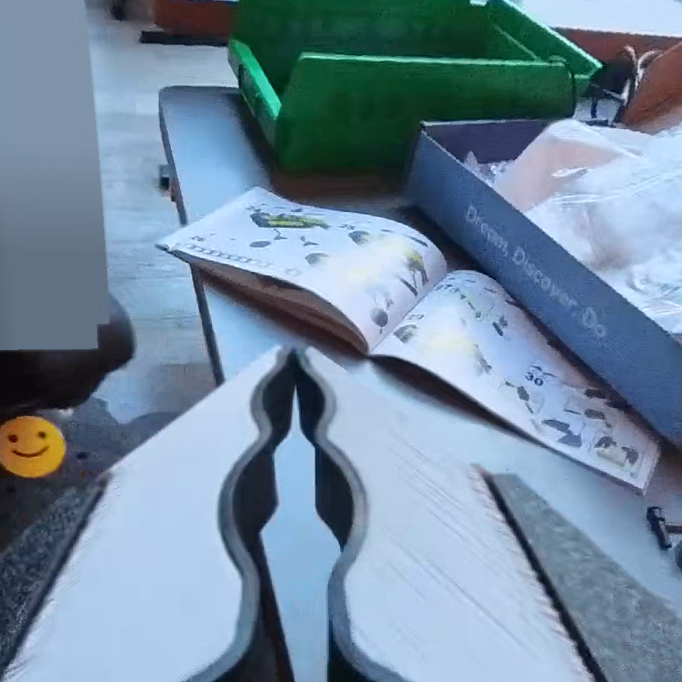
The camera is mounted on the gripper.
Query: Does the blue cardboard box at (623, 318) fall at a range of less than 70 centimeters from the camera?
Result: Yes
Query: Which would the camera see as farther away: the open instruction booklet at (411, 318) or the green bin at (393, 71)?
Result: The green bin
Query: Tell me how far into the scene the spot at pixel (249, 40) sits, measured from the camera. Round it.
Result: 72 centimeters
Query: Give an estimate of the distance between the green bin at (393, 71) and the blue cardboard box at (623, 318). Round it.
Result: 29 centimeters
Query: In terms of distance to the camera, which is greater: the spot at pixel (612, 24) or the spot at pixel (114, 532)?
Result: The spot at pixel (612, 24)
